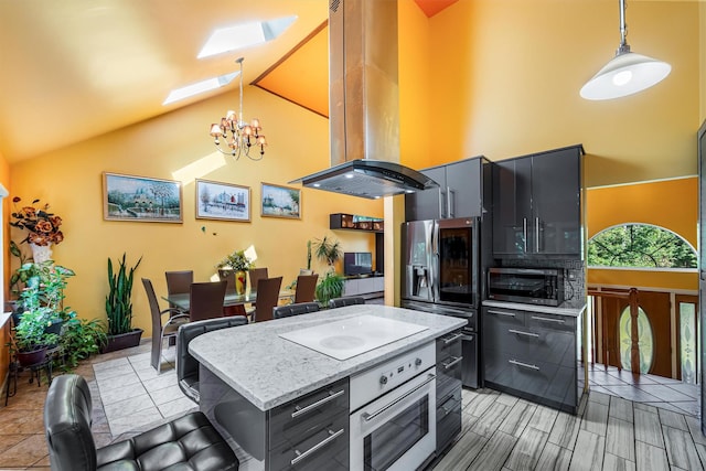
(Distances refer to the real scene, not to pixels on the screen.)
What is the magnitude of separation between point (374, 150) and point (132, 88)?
109 inches

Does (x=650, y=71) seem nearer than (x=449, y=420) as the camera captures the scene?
Yes

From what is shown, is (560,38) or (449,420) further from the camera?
(560,38)

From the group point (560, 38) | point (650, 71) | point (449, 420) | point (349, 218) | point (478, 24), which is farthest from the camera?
point (349, 218)

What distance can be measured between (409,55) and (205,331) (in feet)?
12.4

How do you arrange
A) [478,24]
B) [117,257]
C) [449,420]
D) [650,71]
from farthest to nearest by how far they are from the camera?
[117,257], [478,24], [449,420], [650,71]

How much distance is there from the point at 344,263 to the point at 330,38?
542cm

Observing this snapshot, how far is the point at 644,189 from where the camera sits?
4.46m

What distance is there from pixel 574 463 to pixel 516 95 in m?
3.35

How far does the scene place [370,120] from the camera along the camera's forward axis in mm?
1951

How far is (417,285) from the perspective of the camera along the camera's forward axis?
334 cm

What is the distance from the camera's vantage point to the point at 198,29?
2525mm

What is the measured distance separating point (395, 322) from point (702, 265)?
2.47 meters

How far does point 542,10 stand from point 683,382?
13.5 feet

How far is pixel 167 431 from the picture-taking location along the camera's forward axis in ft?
4.40

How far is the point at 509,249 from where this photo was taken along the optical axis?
3.04 m

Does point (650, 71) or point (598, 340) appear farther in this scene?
point (598, 340)

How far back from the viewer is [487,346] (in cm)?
292

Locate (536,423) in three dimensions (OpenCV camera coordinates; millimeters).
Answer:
(1467, 1498, 2404)

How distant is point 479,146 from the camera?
3.57m

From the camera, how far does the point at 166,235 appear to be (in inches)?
185

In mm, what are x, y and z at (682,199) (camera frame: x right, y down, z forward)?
(4615, -510, 4219)

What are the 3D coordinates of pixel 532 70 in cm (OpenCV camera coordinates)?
(192, -177, 323)
